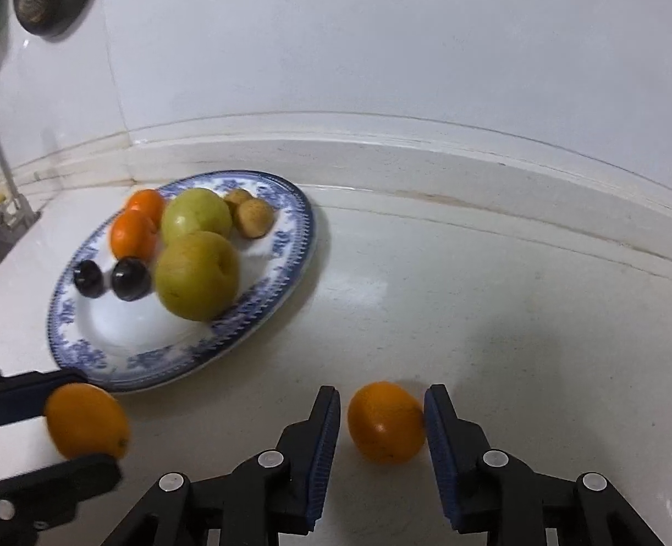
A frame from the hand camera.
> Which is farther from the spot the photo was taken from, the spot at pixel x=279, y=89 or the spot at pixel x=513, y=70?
The spot at pixel x=279, y=89
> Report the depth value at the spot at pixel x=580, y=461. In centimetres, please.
10.8 cm
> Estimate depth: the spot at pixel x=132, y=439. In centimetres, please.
13.5 cm
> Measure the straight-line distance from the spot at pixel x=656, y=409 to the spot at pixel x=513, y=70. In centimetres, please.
23.8 cm
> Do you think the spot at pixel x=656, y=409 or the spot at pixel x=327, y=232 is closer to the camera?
The spot at pixel x=656, y=409
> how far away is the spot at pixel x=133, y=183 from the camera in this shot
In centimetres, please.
34.7 cm
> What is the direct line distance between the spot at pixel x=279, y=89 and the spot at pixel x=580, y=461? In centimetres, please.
31.9 cm
